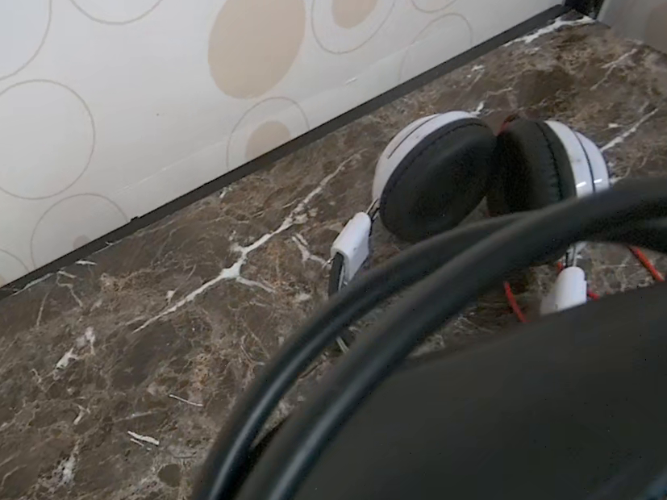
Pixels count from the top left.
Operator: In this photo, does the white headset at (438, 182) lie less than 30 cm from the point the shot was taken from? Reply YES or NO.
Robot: NO
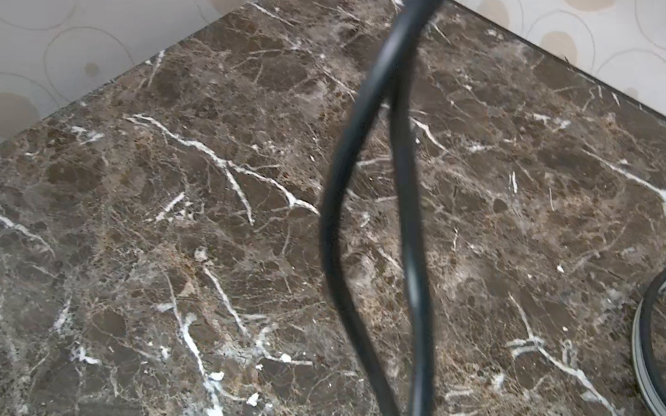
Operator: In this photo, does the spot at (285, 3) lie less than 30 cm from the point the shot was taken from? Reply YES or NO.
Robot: NO
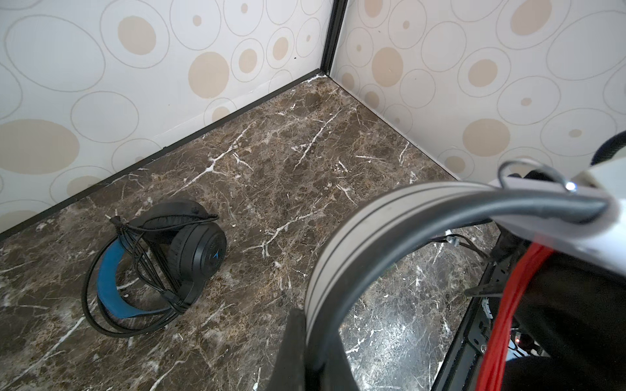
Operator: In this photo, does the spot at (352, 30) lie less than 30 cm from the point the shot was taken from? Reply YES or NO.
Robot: NO
